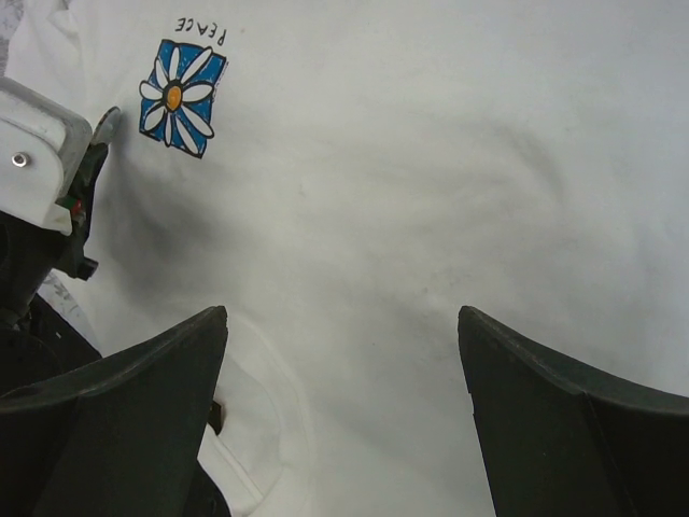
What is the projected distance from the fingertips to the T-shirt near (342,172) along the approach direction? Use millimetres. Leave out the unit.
100
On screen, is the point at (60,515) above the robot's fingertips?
No.
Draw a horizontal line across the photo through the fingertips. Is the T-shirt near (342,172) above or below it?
Above.
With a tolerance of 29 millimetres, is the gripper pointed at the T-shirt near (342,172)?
Yes.
